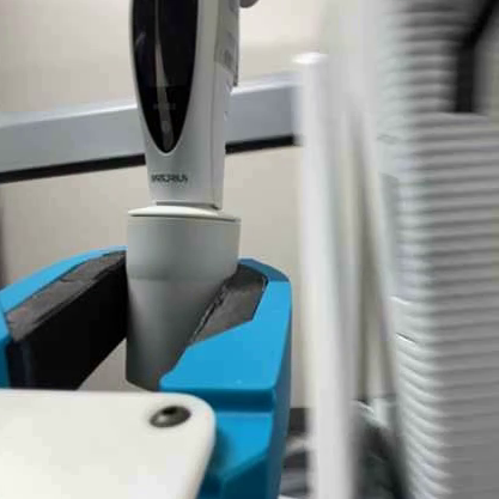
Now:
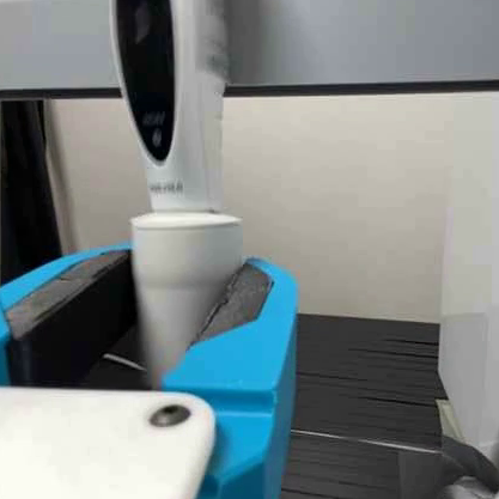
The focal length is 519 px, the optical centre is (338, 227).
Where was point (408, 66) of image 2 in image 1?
[229, 134]
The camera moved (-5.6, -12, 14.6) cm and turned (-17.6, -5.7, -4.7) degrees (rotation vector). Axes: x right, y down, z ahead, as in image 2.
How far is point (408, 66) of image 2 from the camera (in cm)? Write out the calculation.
Same point in image 1: (229, 134)
Lens distortion: small
Without the rotation = (229, 134) rotated by (17.6, 5.7, 4.7) degrees = (289, -51)
Shift in x = 289 - 408 = -119 px
Pixels from centre = 289 - 338 = -49 px
Depth = (focal length * move right - pixels from centre * move ahead) / shift = (519 * (-5.6) - (-49) * 14.6) / (-119) = (-2906.4 - (-715.4)) / (-119) = -2191 / (-119) = 18.4 cm
